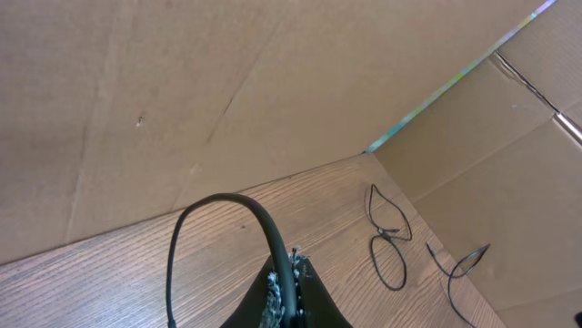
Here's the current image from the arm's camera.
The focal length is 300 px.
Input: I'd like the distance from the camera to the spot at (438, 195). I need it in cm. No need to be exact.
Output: 91 centimetres.
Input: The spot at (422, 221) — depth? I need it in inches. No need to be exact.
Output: 37 inches.
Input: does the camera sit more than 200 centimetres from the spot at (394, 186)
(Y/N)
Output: N.
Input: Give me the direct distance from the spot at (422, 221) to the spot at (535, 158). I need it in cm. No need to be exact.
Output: 35 centimetres.
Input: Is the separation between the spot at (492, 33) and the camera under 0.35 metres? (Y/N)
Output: N.
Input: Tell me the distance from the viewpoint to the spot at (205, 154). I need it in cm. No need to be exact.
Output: 40 centimetres.
